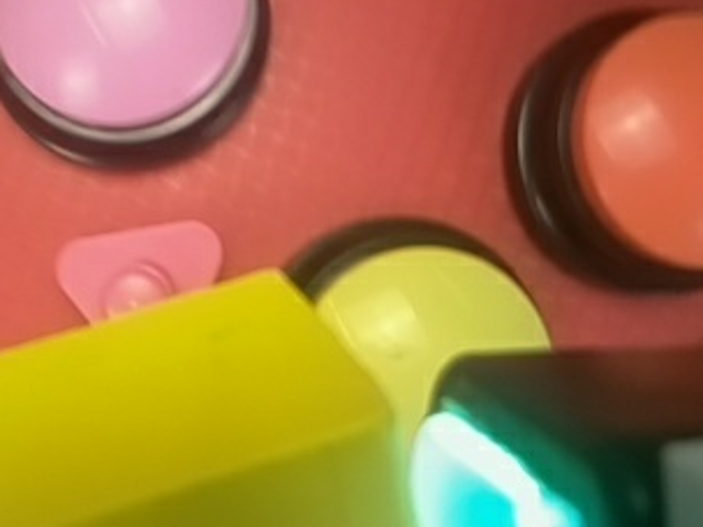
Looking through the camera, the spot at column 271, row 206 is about 23 centimeters away.
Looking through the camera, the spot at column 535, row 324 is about 21 centimeters away.
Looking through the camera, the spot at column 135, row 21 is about 19 centimeters away.
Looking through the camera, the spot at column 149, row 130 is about 20 centimeters away.
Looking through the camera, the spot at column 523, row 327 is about 21 centimeters away.
